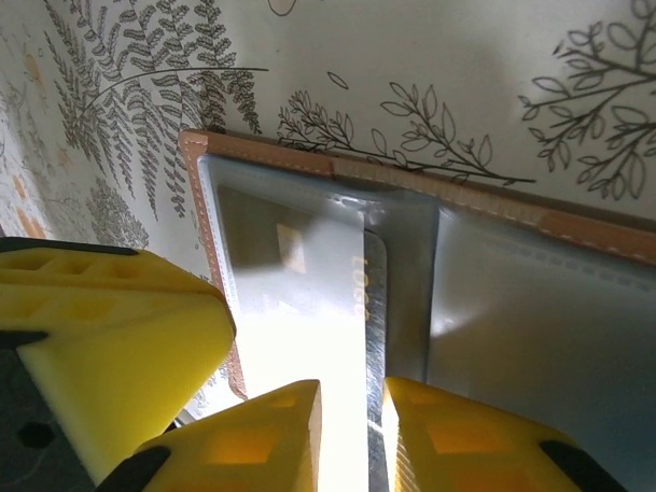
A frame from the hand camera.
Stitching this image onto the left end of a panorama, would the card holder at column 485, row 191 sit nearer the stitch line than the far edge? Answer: yes
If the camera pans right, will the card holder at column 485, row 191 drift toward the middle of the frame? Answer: yes
